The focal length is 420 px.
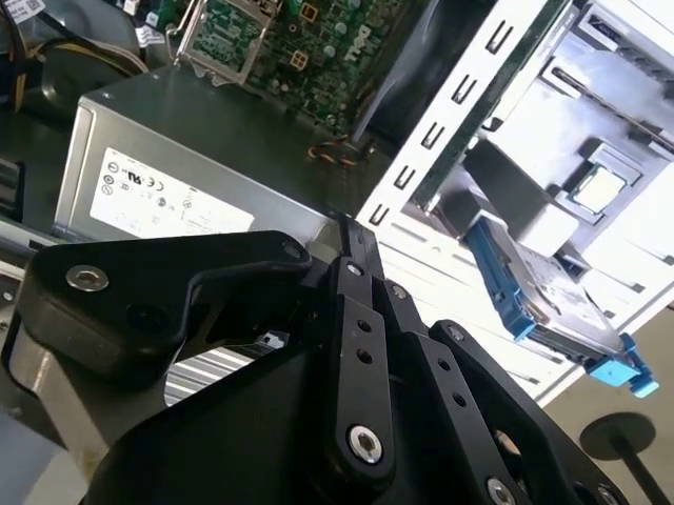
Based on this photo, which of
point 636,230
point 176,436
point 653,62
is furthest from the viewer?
point 636,230

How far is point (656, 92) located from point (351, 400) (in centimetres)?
38.5

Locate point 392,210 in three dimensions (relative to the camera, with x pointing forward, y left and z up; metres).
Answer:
(0.200, -0.027, 0.020)

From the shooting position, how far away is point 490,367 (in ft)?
0.341

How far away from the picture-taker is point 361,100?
24.2 centimetres

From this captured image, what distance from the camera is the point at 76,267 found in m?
0.072

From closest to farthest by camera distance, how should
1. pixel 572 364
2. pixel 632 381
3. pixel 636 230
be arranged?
pixel 632 381, pixel 636 230, pixel 572 364

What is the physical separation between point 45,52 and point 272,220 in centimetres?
23.9

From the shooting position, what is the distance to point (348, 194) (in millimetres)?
257

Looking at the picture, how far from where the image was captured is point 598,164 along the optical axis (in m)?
0.345

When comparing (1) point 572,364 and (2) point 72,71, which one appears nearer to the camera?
(2) point 72,71

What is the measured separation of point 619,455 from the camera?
1887 millimetres

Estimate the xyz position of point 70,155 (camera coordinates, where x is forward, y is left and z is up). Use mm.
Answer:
(203, 131, 48)

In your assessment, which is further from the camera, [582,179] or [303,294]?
[582,179]

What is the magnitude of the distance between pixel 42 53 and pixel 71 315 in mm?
329

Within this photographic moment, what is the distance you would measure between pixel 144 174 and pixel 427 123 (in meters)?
0.139

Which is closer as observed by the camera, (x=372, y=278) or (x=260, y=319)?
(x=260, y=319)

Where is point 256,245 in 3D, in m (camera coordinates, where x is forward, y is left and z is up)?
(0.106, 0.020, 0.002)

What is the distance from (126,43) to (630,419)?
2.234 metres

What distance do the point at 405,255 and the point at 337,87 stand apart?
0.174 m

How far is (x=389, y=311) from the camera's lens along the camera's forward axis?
112mm

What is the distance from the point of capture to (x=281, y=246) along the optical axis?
0.367 ft

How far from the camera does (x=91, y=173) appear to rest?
20.8 cm
